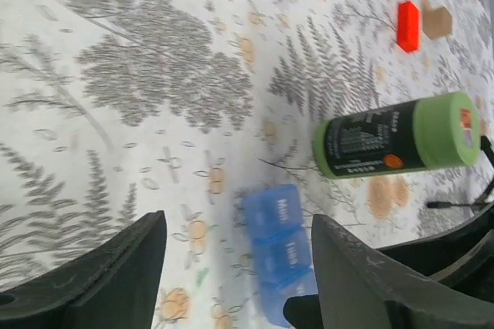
Input: How much does the wrist need to advance for the fingertips to be even with the green pill bottle?
Output: Around 11.5 centimeters forward.
Input: left or right of the jaws: the green pill bottle
Output: Right, that's it.
